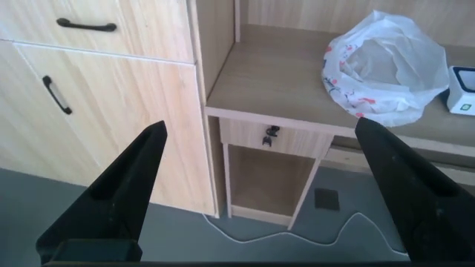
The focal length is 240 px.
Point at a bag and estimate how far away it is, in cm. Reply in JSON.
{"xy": [386, 67], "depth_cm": 68.3}
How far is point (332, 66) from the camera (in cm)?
58.9
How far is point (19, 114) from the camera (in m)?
0.772
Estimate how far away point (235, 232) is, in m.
1.067
